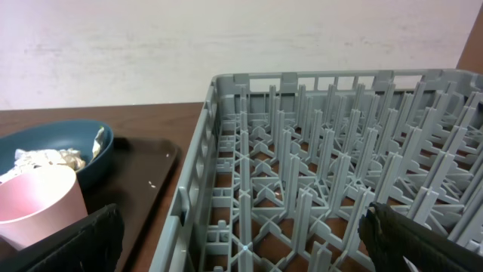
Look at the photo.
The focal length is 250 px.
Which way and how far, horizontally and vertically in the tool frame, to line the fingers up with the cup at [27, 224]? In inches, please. Left by 7.1 inches and down by 3.3 inches.
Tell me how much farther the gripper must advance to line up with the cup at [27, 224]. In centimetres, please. 8.4 centimetres.
